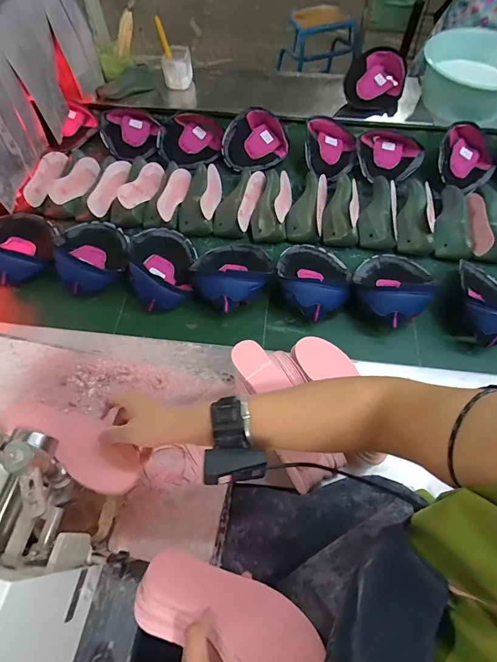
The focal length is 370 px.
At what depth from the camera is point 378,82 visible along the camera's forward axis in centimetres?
114.2

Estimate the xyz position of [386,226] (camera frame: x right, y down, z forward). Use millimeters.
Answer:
(322, -243, 855)

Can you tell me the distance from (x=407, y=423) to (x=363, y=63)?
3.897ft

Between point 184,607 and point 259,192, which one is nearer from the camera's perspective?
point 184,607

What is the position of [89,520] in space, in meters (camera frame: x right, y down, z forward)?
(-0.236, 0.282, 0.547)

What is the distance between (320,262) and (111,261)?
0.49m

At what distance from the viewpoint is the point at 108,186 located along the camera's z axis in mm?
902

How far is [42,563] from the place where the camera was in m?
0.39

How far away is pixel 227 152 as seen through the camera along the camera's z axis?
1.01 meters

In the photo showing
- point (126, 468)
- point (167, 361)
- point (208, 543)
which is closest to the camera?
point (126, 468)

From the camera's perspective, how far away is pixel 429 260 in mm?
865

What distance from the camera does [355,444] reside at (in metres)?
0.40

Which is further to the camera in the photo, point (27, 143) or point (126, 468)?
point (27, 143)

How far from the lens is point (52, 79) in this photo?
941 millimetres

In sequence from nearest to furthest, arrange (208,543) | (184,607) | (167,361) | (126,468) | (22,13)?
(184,607) → (126,468) → (208,543) → (167,361) → (22,13)

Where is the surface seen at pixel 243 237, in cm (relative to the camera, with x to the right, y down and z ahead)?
(-1.1, -22.6, 88.3)

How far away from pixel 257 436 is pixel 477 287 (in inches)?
25.91

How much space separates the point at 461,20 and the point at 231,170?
95.3 centimetres

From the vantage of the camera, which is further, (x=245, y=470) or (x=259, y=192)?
(x=259, y=192)

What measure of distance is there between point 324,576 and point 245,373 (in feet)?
0.92

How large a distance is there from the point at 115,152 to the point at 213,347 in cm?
67.3

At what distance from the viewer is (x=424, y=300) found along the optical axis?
2.351ft

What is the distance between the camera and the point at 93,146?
1.06 meters
